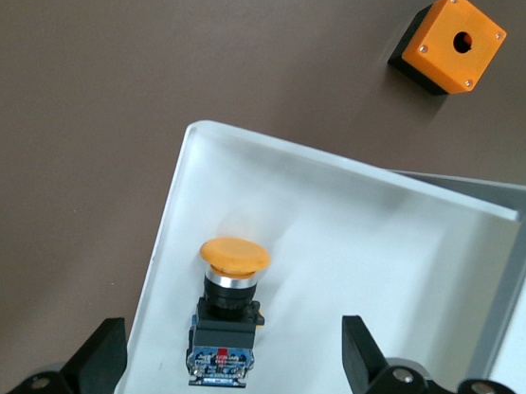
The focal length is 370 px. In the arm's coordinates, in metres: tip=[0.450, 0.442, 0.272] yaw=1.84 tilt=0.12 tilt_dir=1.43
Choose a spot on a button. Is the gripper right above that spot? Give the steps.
Button: pixel (227, 307)
Where the gripper would land: (230, 291)
Gap right in the picture ≈ -0.002 m
Gap up in the picture ≈ -0.010 m
Picture right, in the arm's axes = (cos(yaw), sin(yaw)) = (cos(1.84), sin(1.84)) = (-0.266, 0.964)
Picture up, in the arm's axes = (-sin(yaw), cos(yaw)) = (-0.964, -0.266)
Move = gap right * picture right + gap up * picture up = -0.002 * (-0.266, 0.964) + (-0.010) * (-0.964, -0.266) = (0.010, 0.001) m
Target = tip + move = (0.450, 0.442) + (0.010, 0.001) = (0.460, 0.443) m
Length of the move = sqrt(0.010^2 + 0.001^2) = 0.010 m
Lined up (within 0.02 m)? 0.010 < 0.02, so yes
